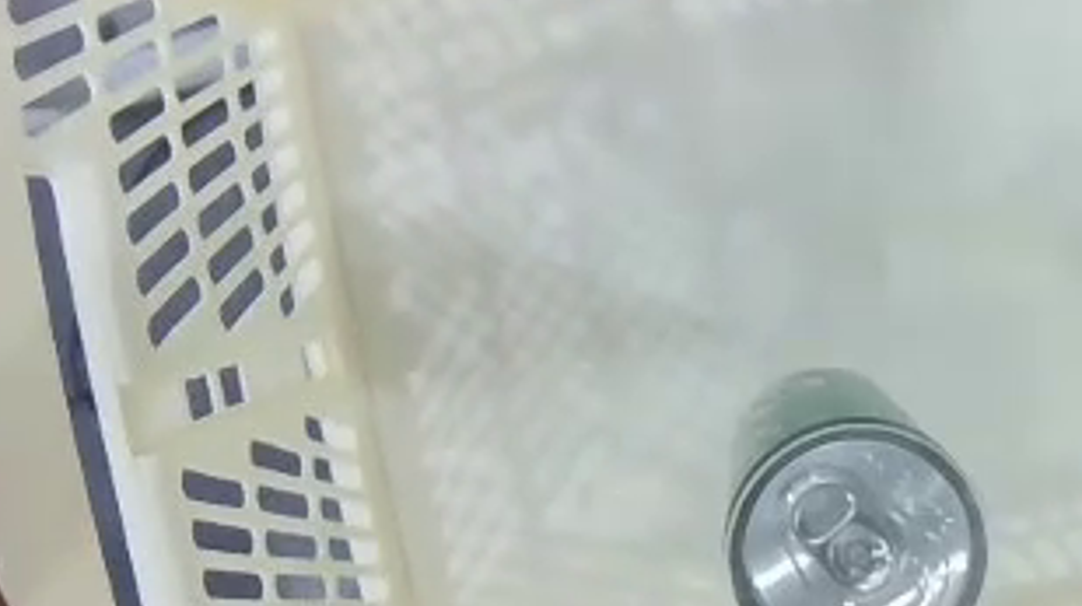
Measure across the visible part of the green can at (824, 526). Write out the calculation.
Actual size ≈ 4.9 cm
Endpoints: (725, 543), (974, 501)
Apparent size = sqrt((974 - 725)^2 + (543 - 501)^2) = 253 px
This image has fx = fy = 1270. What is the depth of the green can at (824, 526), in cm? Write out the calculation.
Distance = focal length * actual size / apparent size = 1270 * 4.9 / 253 = 24.6 cm
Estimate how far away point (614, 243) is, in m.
0.367
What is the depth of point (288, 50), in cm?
35.6
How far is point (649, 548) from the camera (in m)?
0.379
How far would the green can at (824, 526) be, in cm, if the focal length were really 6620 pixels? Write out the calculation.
Distance = focal length * actual size / apparent size = 6620 * 4.9 / 253 = 128.2 cm
